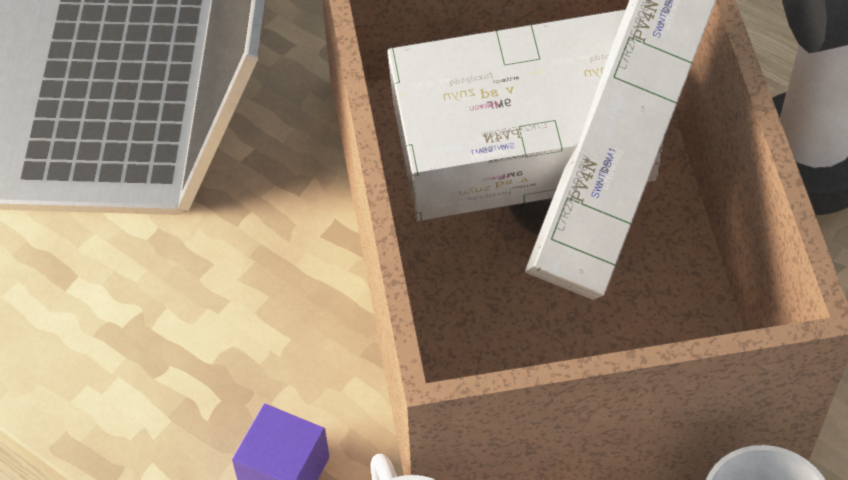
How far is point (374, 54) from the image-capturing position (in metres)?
1.248

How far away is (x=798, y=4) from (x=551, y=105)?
174 mm

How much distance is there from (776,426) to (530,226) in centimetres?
22.6

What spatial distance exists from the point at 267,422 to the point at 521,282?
215 mm

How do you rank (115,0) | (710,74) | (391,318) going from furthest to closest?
(115,0), (710,74), (391,318)

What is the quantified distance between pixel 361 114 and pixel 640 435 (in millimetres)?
261

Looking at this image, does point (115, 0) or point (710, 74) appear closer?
point (710, 74)

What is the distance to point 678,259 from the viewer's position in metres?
1.180

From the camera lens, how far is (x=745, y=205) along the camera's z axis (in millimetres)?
1097

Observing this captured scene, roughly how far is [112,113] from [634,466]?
477 millimetres

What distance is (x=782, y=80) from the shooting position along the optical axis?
2227mm

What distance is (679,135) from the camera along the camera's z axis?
1240 mm

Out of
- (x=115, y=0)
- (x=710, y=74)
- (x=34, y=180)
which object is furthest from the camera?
(x=115, y=0)

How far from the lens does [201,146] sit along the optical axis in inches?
45.45

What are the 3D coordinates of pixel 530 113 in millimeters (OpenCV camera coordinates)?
(66, -79, 1042)

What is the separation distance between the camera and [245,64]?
3.490ft

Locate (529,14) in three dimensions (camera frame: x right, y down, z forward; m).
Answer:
(0.078, -0.167, 1.241)

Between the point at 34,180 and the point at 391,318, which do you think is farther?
the point at 34,180

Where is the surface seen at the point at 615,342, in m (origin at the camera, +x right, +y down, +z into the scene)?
(0.131, 0.070, 1.144)

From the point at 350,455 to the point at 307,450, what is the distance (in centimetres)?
5.3

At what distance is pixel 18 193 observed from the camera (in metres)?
1.211

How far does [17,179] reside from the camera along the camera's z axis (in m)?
1.218
